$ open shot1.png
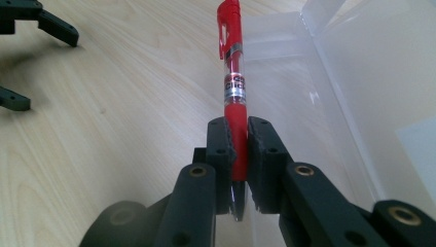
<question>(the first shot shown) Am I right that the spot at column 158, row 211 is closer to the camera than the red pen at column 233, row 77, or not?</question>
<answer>yes</answer>
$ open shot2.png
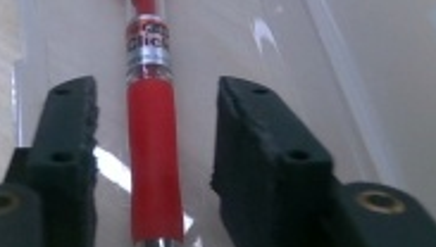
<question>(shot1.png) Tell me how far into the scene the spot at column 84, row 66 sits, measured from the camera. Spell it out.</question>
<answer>twenty-four centimetres</answer>
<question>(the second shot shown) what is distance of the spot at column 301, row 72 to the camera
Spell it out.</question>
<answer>fifteen centimetres</answer>
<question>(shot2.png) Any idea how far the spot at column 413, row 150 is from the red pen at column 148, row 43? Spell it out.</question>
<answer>seven centimetres</answer>
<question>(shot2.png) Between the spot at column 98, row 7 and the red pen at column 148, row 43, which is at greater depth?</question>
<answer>the spot at column 98, row 7</answer>
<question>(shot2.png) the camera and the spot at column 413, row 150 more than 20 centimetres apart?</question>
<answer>no</answer>
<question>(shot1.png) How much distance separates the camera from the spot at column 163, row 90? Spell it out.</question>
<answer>twenty-one centimetres</answer>
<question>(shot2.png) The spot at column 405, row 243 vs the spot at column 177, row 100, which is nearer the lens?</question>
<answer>the spot at column 405, row 243</answer>
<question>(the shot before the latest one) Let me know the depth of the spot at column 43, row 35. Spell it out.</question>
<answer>twenty-nine centimetres</answer>
